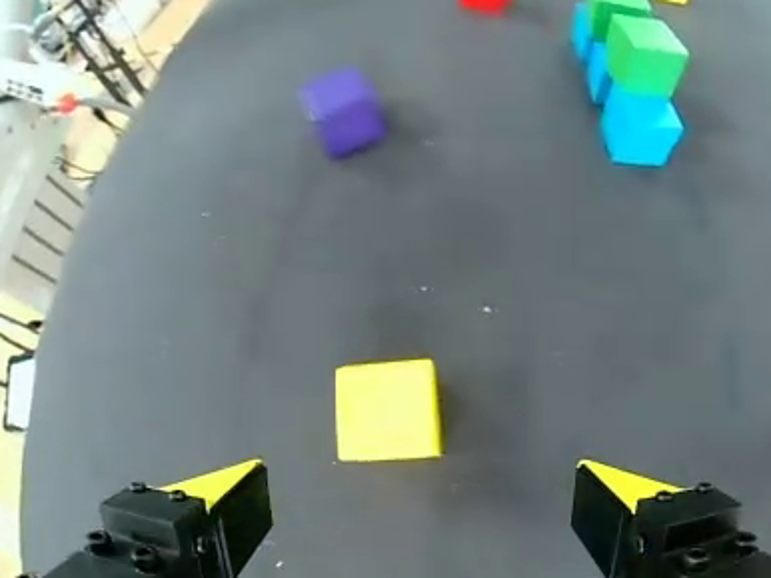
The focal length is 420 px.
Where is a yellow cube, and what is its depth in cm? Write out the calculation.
Pixel: (386, 403)
Opposite edges: (337, 413), (439, 407)
Size in pixels = √((439 - 337)² + (413 - 407)²) = 102 px
Real size ≈ 3.2 cm
Distance = focal length · real size / size in pixels = 420 · 3.2 / 102 = 13.2 cm
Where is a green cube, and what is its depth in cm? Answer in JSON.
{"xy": [648, 59], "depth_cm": 14.5}
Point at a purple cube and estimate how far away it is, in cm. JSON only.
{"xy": [340, 103], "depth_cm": 17.4}
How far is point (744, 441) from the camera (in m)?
0.141
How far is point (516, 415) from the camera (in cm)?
15.4
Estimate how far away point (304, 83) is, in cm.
22.6
